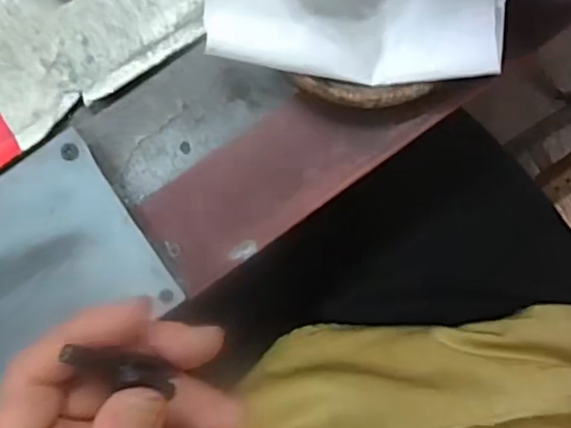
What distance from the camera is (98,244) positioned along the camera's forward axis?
29.8 centimetres

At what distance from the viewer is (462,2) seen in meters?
0.277

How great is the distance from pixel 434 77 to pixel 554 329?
0.196 meters

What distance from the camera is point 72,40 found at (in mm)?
294

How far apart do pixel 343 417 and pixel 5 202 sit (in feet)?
0.689

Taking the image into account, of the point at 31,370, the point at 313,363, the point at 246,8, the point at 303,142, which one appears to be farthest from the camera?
the point at 313,363

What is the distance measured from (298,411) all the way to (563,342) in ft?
0.529

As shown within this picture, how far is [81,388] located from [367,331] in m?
0.211

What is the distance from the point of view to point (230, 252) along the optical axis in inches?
12.04

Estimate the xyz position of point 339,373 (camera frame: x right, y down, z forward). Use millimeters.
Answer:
(31, 91, 378)

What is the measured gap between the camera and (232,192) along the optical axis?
30.2 cm

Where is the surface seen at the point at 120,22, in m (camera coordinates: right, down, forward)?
(-0.076, -0.088, 0.293)

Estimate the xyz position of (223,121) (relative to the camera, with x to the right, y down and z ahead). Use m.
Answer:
(-0.029, -0.044, 0.302)

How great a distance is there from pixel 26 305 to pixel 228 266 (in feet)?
0.305

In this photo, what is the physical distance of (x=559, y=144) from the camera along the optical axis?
864 mm

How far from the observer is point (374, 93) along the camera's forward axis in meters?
0.281

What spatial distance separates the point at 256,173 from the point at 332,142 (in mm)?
39

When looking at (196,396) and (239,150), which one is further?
(239,150)

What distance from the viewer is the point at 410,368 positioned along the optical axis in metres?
0.372

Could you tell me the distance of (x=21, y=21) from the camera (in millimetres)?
292

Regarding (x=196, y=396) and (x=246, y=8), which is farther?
(x=246, y=8)

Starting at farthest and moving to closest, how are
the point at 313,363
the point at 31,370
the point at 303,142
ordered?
the point at 313,363 > the point at 303,142 > the point at 31,370
